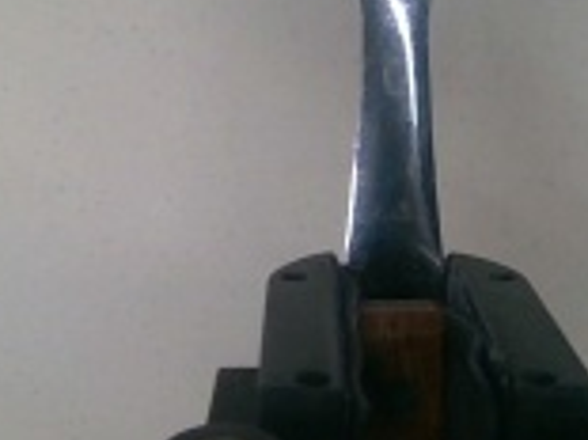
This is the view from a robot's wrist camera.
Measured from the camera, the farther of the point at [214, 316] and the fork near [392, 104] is the point at [214, 316].
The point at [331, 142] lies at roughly 15 cm from the camera.
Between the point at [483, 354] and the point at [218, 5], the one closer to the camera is the point at [483, 354].
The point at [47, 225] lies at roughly 16 cm from the camera.
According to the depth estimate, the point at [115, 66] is 15 cm from the camera.
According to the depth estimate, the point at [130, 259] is 16 cm from the camera.
